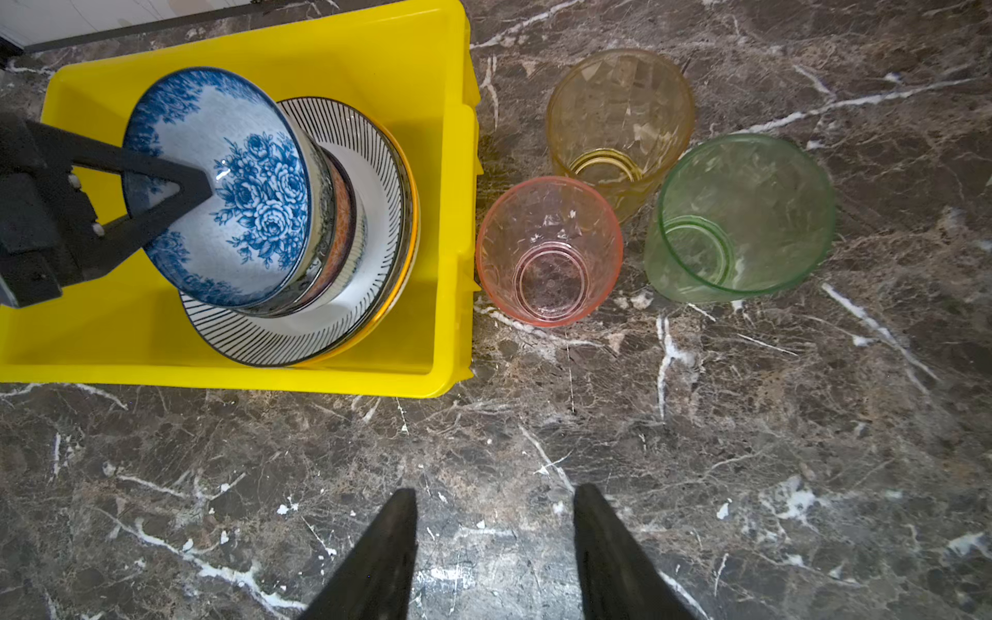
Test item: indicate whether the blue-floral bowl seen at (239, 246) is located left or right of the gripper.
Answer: left
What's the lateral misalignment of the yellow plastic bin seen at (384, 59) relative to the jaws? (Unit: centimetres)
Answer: left: 8.0 centimetres
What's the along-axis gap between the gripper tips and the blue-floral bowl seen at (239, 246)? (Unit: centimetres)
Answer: around 16.1 centimetres
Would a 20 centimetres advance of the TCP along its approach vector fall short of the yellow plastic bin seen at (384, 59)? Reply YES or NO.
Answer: YES
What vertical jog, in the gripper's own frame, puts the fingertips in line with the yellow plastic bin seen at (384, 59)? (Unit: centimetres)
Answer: up: 12.5 centimetres
